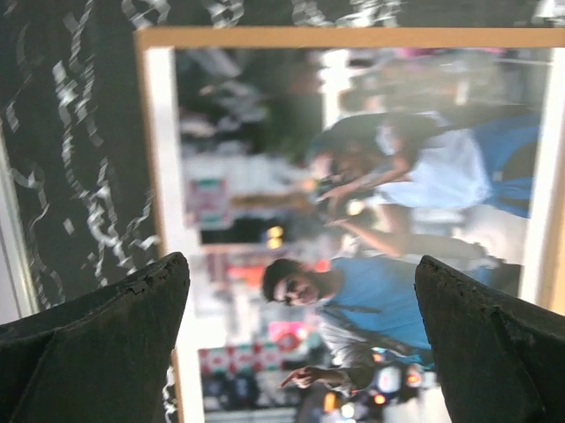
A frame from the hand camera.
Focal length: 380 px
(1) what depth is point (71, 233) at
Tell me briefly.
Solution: The depth of point (71, 233) is 11.8 in.
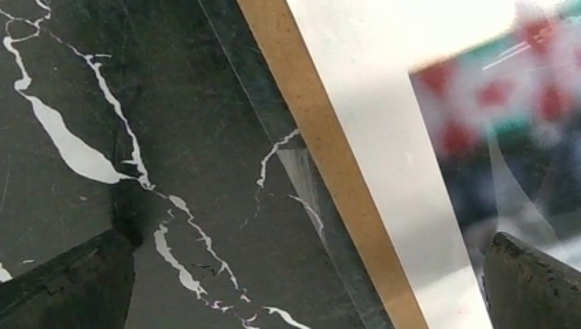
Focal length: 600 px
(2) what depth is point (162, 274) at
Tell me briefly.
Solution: The depth of point (162, 274) is 6.2 in.
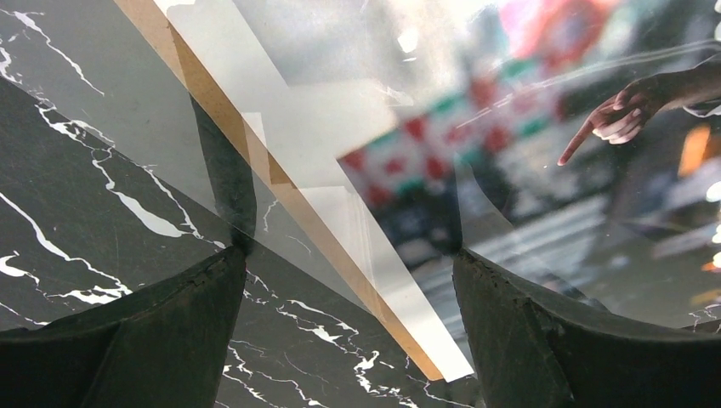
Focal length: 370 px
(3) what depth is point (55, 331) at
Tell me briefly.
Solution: The depth of point (55, 331) is 2.5 in.
